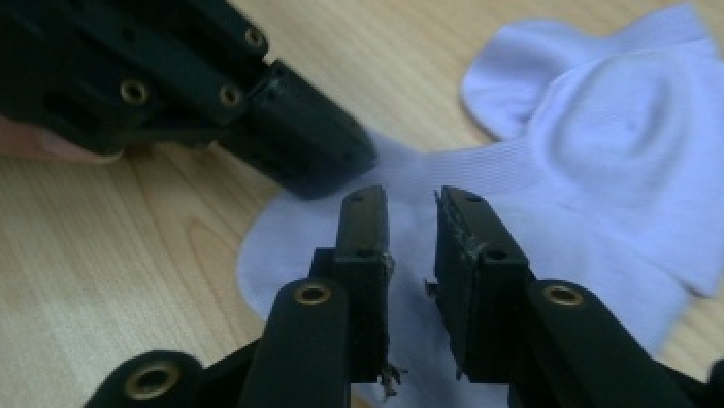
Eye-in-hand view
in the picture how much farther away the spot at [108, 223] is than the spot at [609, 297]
2.8 centimeters

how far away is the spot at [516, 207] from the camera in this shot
14.0 centimeters

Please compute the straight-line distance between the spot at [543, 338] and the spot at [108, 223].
13.4 centimeters

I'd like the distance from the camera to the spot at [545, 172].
14.7 centimeters

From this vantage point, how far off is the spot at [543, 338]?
6.3 centimeters

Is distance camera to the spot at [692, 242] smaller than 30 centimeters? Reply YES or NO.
YES

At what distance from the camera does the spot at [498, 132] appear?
16.1 centimeters

